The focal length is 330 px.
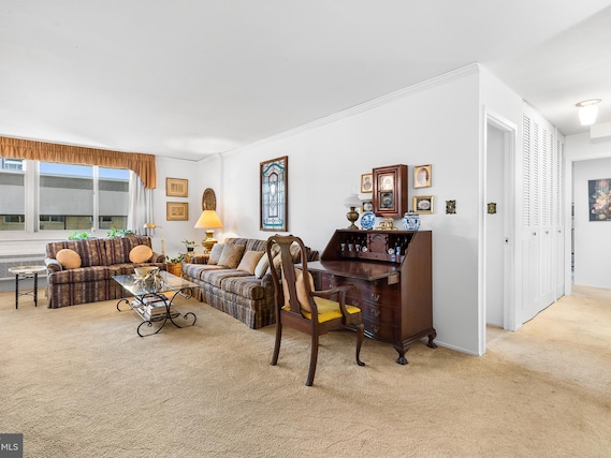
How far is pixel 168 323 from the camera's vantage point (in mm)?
3642

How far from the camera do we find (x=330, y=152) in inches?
165

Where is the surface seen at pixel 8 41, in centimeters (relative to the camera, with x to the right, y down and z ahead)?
(-222, -140, 236)

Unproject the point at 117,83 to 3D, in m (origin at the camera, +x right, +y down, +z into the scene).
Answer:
(-1.83, -1.42, 3.12)

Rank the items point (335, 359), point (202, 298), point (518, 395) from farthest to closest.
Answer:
point (202, 298)
point (335, 359)
point (518, 395)

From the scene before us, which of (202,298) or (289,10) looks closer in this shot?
(289,10)

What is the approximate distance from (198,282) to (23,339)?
203 centimetres

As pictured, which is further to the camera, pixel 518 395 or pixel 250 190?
pixel 250 190

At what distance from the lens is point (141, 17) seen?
83.9 inches

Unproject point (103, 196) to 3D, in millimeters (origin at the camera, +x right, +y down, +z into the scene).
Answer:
(-3809, -605, 6032)

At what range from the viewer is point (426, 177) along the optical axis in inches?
125

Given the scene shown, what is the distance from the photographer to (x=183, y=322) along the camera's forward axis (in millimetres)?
3688

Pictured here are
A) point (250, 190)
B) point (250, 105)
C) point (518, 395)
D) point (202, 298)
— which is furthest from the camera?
point (250, 190)

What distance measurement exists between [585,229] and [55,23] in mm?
7678

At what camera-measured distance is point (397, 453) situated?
5.48 feet

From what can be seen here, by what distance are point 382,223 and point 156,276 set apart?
8.78 ft

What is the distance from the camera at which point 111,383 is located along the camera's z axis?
2308 mm

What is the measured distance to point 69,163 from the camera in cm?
549

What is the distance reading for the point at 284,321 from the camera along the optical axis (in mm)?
2678

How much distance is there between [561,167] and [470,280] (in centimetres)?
334

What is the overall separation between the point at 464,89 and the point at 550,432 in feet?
8.48

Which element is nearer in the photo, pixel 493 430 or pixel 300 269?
pixel 493 430

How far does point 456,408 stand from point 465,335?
100 centimetres
